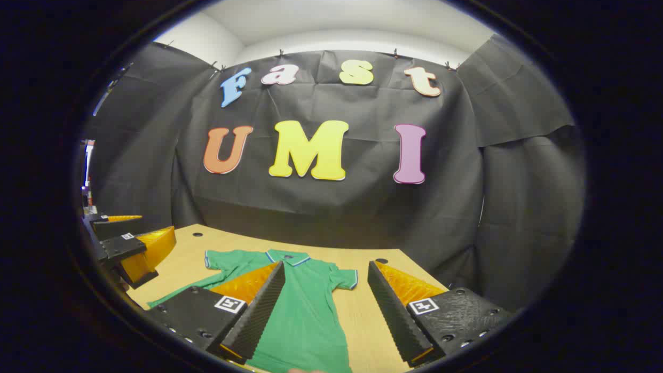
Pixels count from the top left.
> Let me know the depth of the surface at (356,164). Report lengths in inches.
28.8 in
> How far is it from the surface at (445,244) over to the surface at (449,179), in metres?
0.356 m
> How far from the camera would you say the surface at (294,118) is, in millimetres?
775 mm
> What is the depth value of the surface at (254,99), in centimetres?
79.8 cm
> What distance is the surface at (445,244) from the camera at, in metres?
0.655 m
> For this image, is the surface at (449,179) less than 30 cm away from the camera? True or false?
false
